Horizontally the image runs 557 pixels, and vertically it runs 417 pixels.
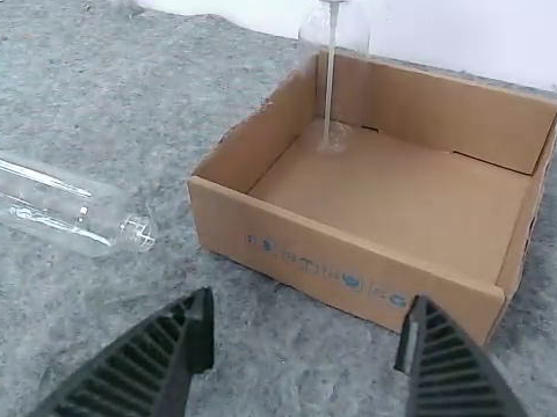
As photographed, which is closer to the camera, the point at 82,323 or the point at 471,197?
the point at 82,323

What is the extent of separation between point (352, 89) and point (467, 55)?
16.6 centimetres

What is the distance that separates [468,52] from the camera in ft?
1.647

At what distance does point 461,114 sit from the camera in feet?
1.287

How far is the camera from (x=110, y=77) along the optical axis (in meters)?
0.490

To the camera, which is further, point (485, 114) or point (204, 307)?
point (485, 114)

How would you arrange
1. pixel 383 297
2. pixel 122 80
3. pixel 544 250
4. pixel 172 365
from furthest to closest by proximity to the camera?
1. pixel 122 80
2. pixel 544 250
3. pixel 383 297
4. pixel 172 365

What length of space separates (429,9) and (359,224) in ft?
0.801

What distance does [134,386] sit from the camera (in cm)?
9.4

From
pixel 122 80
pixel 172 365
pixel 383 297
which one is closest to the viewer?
pixel 172 365

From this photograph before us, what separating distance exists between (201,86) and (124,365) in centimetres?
41.0

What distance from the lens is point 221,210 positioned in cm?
31.2

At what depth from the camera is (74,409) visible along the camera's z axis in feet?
0.284

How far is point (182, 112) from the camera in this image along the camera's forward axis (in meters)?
0.449

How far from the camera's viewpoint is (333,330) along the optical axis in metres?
0.295

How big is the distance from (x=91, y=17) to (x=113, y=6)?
3.2 centimetres

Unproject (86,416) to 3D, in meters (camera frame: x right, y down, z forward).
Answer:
(-0.032, 0.034, 0.086)

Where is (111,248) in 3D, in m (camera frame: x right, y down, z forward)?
(-0.110, 0.026, 0.341)

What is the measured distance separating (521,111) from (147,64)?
0.335 metres

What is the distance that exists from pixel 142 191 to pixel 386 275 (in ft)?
0.631

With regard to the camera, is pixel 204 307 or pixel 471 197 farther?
pixel 471 197

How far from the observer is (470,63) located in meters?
0.509

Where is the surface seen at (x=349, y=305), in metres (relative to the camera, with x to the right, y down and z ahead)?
(0.040, 0.055, 0.299)
